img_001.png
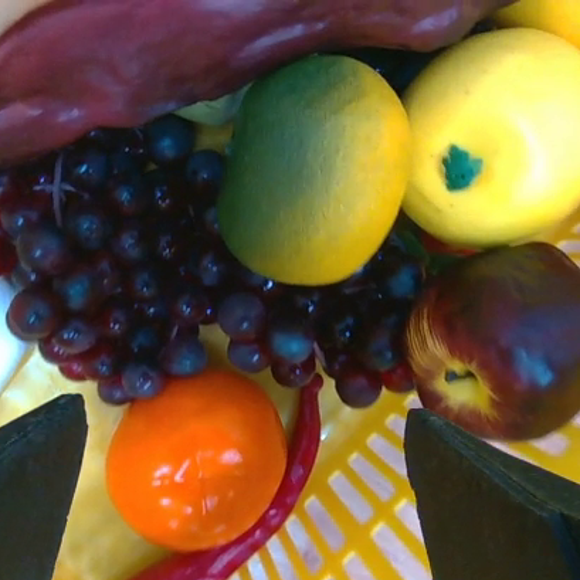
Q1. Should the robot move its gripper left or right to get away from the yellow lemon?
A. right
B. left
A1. B.

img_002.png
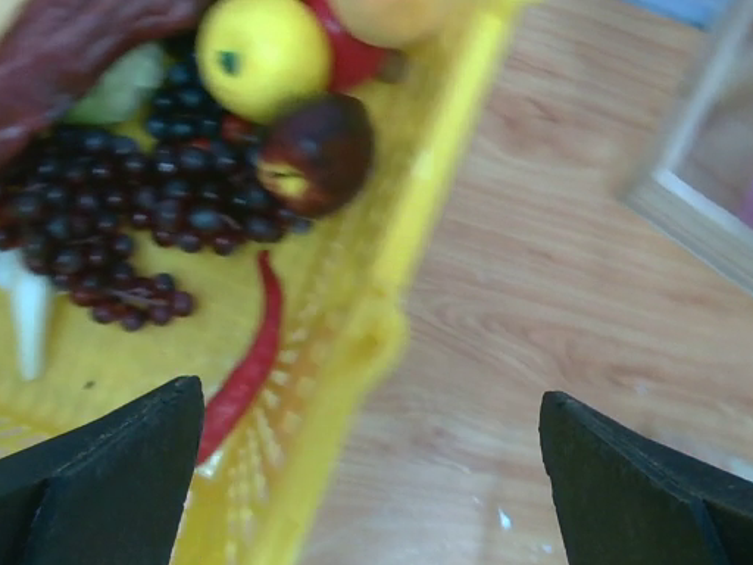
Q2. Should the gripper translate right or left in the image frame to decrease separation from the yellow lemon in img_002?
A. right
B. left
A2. B.

